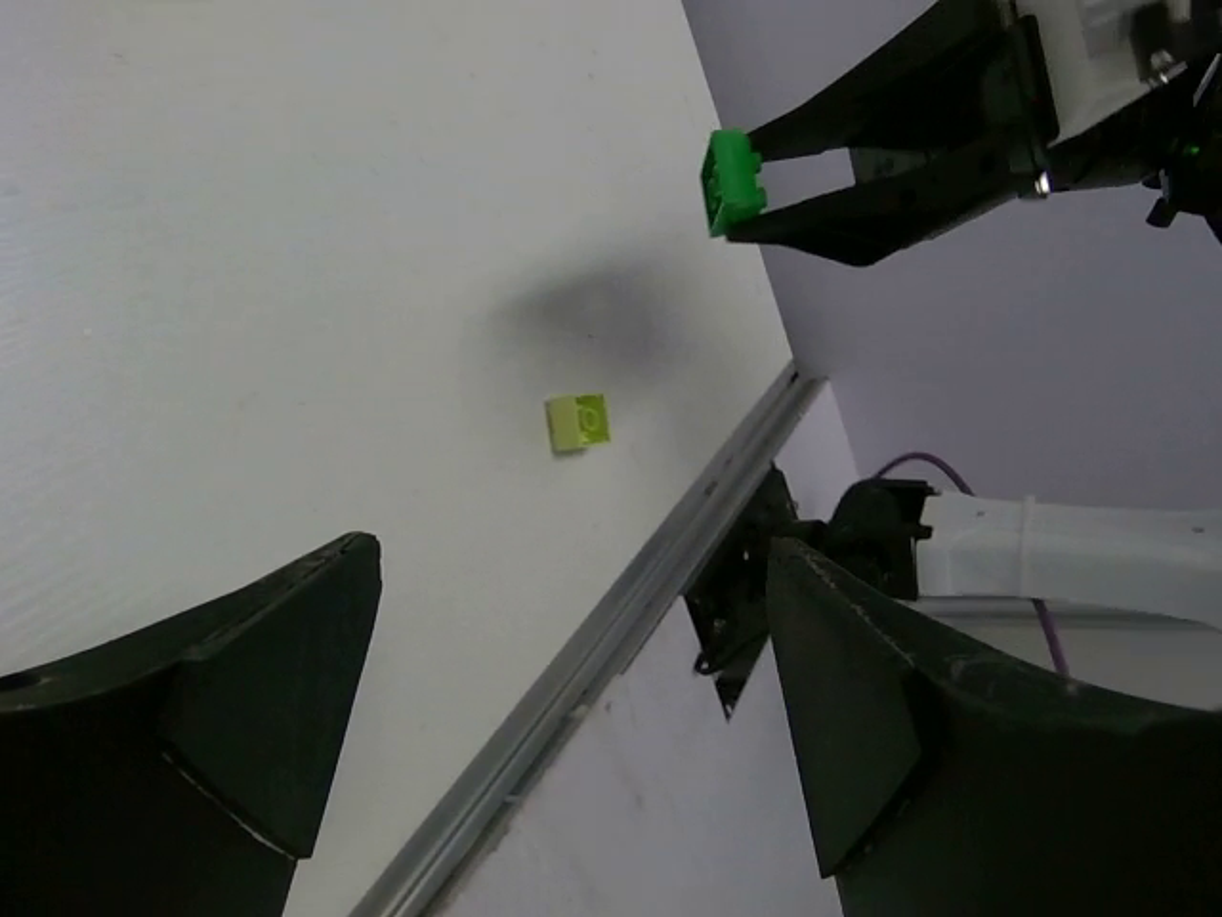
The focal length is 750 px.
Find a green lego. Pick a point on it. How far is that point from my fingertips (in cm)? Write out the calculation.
Where the fingertips would meet: pixel (569, 550), depth: about 14.9 cm
Green lego: pixel (736, 199), depth: about 34.0 cm
Ahead = object depth - fingertip depth = 34.0 - 14.9 = 19.1 cm
Right of the fingertips: about 6.9 cm
Down from the fingertips: about -13.8 cm
Total distance = sqrt(ahead^2 + right^2 + down^2) = sqrt(19.1^2 + 6.9^2 + (-13.8)^2) = 24.6 cm
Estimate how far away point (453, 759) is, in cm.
37.4
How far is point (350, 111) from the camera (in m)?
0.360
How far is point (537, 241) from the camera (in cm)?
46.2
